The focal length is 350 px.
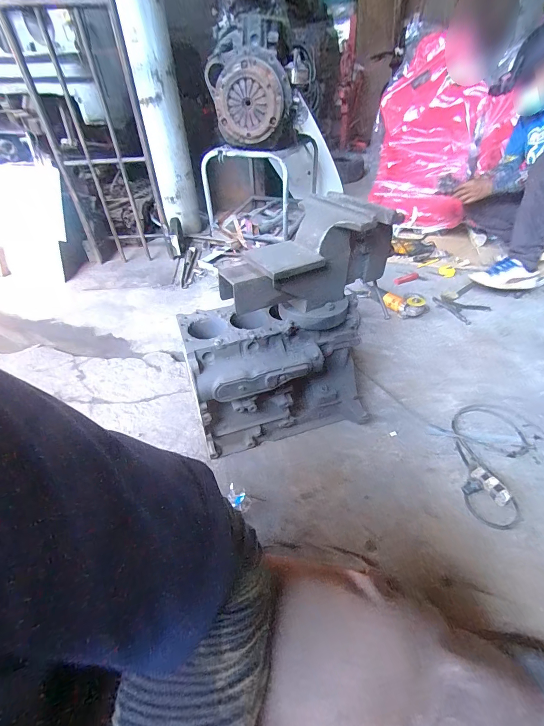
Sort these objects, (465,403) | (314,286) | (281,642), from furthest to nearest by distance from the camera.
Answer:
(465,403) → (314,286) → (281,642)

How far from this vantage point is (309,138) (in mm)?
2138

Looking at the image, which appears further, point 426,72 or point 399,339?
point 426,72

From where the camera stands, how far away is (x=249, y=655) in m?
0.217

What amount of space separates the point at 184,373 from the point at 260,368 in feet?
1.850

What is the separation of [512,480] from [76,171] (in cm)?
258.5

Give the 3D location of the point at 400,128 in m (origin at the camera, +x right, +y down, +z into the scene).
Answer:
(0.777, -1.411, 2.095)

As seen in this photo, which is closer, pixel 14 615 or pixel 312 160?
pixel 14 615

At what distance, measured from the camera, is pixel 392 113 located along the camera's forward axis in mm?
2089

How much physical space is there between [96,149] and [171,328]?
170.7 centimetres

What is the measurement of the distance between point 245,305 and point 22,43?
6.563 feet

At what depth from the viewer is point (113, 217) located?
7.517 feet

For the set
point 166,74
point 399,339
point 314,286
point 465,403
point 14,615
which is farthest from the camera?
point 166,74

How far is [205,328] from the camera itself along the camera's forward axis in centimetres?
83.3

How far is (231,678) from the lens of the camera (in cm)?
20.5

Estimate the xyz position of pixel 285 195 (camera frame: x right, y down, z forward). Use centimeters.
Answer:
(7.2, -89.1, 185.2)

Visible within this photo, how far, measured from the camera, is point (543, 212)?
1.348 meters

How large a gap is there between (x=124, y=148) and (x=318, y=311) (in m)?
2.113

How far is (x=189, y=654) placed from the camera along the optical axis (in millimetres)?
200

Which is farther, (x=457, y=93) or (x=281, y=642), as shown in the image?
(x=457, y=93)

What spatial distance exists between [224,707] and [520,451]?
3.236 ft

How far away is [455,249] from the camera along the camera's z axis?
2.073 meters

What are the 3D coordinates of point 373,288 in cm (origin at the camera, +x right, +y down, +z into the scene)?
(45.8, -33.7, 156.1)
